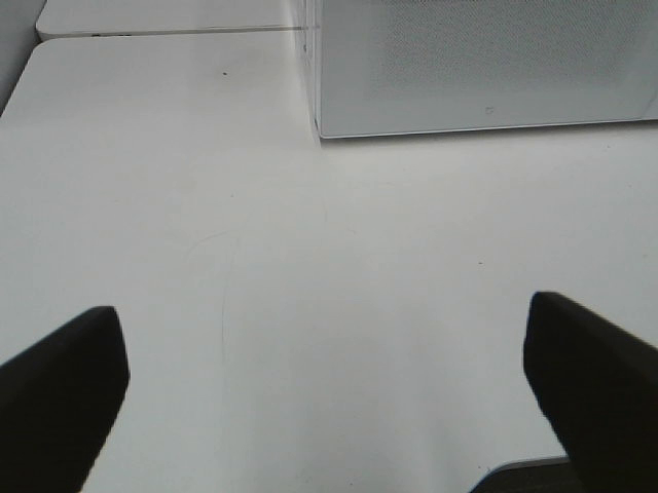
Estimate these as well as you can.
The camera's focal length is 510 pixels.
Say how far the spot at (x=557, y=259) is from the spot at (x=560, y=477).
1) 37 centimeters
2) 75 centimeters
3) 19 centimeters
3) 19 centimeters
camera to the spot at (x=350, y=139) longer than camera to the spot at (x=489, y=409)?
1) No
2) Yes
2) Yes
I need to know if the spot at (x=553, y=114) is closer than 40 centimeters to the camera.
1) Yes
2) No
2) No
Depth estimate for the spot at (x=397, y=239), please.
1) 47 centimeters
2) 103 centimeters
3) 22 centimeters
1) 47 centimeters
